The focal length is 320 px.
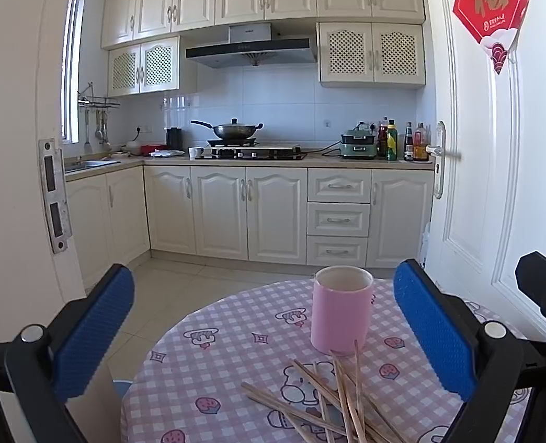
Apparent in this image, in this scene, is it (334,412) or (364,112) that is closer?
(334,412)

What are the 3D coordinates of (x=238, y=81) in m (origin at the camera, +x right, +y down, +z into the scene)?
(-0.282, -1.131, 2.434)

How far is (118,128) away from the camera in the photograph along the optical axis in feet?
8.588

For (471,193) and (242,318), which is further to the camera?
(471,193)

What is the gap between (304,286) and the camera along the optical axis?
0.621 metres

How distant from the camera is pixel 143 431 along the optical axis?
27.7cm

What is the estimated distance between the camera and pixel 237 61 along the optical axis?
219.2 cm

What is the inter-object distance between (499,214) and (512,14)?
0.450 metres

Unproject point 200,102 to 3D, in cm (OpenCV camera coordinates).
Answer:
(-62.0, -99.4, 255.1)

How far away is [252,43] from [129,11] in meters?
1.195

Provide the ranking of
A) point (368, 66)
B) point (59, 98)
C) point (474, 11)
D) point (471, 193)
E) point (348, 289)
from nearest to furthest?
point (59, 98) < point (348, 289) < point (474, 11) < point (471, 193) < point (368, 66)

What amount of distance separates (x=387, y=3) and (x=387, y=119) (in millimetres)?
869

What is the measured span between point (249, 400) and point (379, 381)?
0.531 feet

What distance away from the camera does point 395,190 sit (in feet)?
6.237

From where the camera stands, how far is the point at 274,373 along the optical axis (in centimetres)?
39.0

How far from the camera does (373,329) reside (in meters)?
0.474

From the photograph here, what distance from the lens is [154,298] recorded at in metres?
1.842

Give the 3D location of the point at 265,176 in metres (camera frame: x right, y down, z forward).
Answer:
(-0.045, -0.290, 2.060)

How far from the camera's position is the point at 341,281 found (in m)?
0.458

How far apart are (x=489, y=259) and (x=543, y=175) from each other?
26.5cm

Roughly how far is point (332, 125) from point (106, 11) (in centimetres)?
220.9

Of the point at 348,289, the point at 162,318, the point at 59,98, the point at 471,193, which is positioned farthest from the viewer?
the point at 162,318

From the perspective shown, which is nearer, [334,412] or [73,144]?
[334,412]
